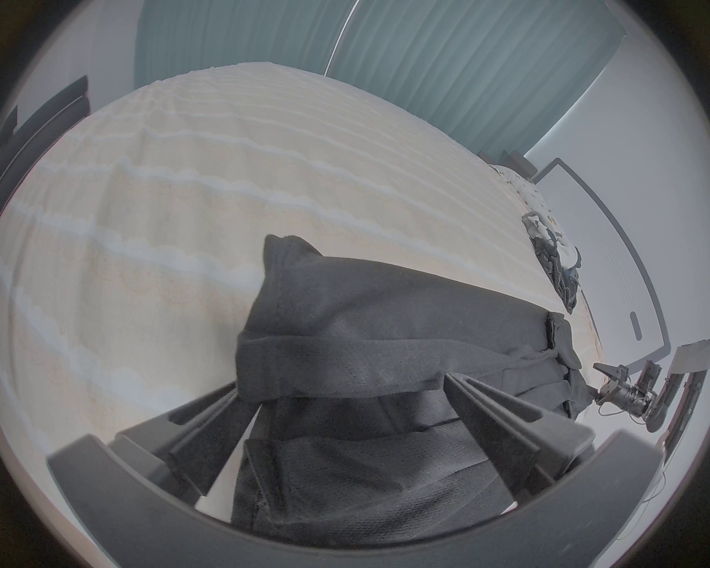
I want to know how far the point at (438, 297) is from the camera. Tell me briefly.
The depth of the point at (438, 297) is 14.2 centimeters.
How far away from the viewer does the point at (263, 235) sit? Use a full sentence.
From the look of it, the point at (263, 235) is 12.2 centimeters from the camera.
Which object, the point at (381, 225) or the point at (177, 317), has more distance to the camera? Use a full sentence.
Of the point at (381, 225) and the point at (177, 317), the one sitting further away is the point at (381, 225).
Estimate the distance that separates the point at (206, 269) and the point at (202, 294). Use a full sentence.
In the real scene, the point at (206, 269) and the point at (202, 294) are separated by 1.6 centimeters, point to point.
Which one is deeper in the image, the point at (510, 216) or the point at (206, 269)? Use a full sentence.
Of the point at (206, 269) and the point at (510, 216), the more distant from the viewpoint is the point at (510, 216).
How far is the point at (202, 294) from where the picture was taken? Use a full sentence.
From the lens, the point at (202, 294) is about 9.0 centimeters away.
